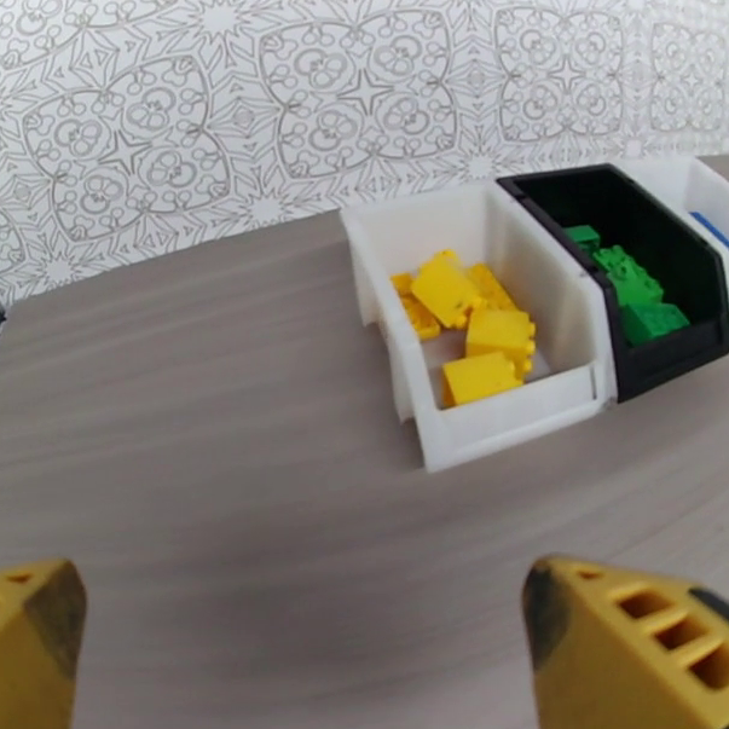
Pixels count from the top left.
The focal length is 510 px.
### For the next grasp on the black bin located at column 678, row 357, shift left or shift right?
right

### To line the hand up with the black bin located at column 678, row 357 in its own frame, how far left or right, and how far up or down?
right by 23.5 centimetres, then down by 2.9 centimetres

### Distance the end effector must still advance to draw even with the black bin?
~15.1 centimetres

